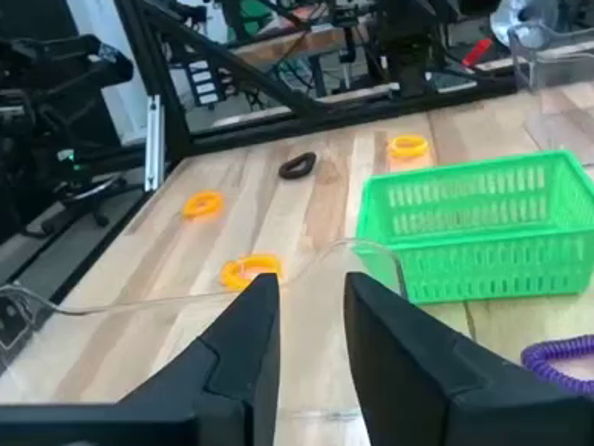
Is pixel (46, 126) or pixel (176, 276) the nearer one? Pixel (176, 276) sits closer.
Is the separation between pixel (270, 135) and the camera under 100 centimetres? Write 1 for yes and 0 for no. 1
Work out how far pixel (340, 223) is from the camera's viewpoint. Pixel (340, 223) sits about 47.6 centimetres away.
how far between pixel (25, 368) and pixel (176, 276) ~14.5 centimetres
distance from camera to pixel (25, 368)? It's about 39.1 centimetres away.
